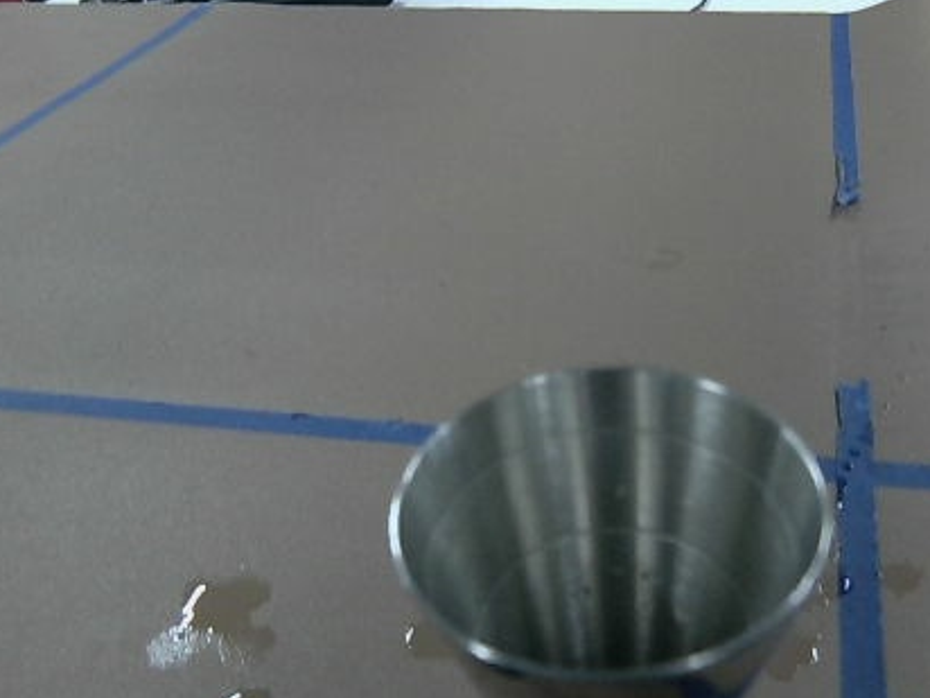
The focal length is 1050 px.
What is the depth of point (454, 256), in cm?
40.0
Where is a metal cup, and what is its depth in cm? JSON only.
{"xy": [610, 531], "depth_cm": 14.6}
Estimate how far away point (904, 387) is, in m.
0.32
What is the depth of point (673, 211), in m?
0.42
